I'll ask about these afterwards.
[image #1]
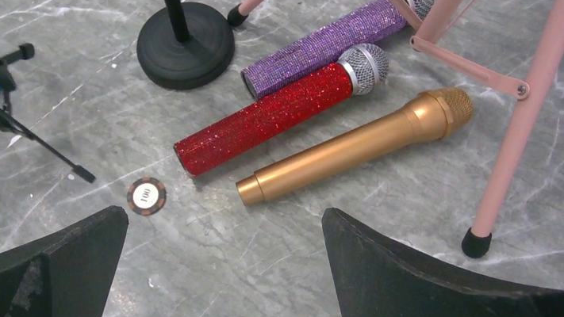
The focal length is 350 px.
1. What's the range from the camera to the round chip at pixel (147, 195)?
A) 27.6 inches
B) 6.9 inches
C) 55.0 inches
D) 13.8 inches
D
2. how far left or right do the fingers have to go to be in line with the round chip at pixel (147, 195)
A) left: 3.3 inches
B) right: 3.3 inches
A
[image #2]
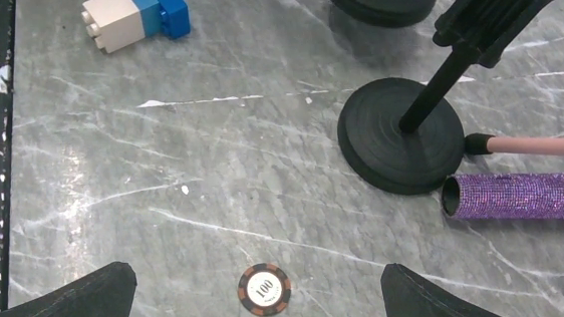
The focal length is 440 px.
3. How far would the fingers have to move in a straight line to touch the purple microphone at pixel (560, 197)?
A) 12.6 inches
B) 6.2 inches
A
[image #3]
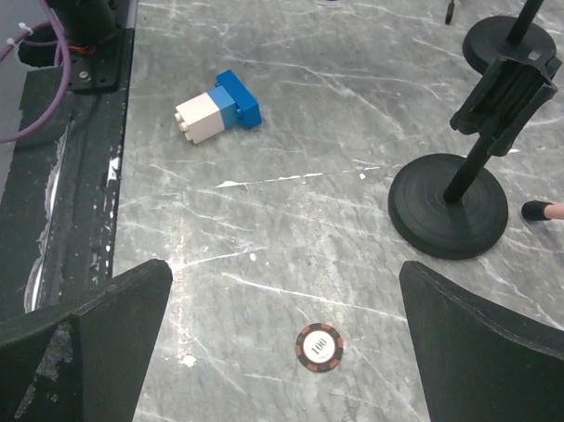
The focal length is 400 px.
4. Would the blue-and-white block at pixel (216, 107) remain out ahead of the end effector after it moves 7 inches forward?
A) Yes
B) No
A
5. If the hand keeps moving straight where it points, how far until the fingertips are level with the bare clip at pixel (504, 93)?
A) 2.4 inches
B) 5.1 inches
B
